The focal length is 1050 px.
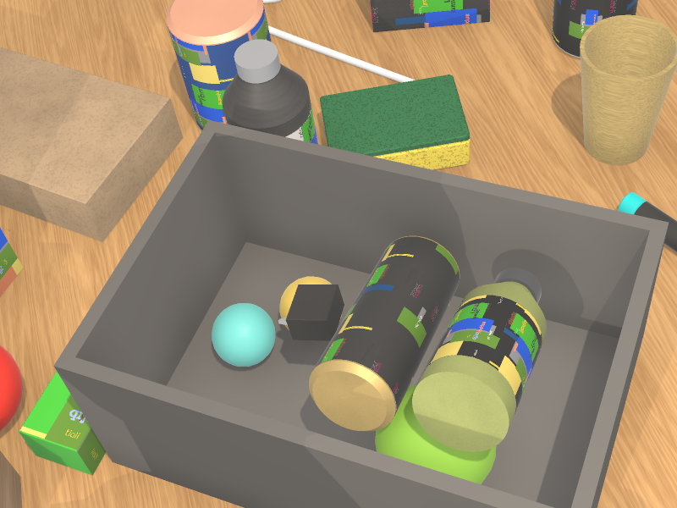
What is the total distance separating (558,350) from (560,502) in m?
0.11

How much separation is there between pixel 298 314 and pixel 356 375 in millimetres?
77

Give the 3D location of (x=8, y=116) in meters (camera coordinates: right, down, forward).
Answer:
(-0.260, -0.109, 0.830)

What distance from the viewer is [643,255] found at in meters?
0.59

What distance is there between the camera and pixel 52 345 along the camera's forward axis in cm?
74.8

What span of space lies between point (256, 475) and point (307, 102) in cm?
27.3

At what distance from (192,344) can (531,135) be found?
0.31 m

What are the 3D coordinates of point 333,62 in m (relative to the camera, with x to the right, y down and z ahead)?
(-0.004, -0.164, 0.897)

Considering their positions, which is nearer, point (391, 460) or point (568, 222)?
point (391, 460)

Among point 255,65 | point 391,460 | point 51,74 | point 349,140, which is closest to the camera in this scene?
point 391,460

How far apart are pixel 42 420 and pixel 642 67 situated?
0.49 m

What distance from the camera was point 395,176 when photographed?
655mm

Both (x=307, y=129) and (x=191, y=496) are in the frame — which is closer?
(x=191, y=496)

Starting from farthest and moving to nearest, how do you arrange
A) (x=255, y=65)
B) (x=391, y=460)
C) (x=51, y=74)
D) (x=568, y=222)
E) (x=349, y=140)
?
(x=51, y=74) > (x=349, y=140) > (x=255, y=65) > (x=568, y=222) > (x=391, y=460)

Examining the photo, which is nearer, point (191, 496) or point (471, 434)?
point (471, 434)

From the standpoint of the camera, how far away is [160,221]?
649 millimetres

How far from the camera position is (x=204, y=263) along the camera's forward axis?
0.72m

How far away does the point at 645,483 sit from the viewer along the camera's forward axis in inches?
25.12

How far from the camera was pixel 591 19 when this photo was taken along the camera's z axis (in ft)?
2.72

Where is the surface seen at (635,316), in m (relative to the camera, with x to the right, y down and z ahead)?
(0.161, 0.034, 0.570)

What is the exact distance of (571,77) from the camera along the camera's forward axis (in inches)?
33.69

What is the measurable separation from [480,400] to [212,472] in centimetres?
17.7

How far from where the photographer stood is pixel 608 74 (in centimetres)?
71.8
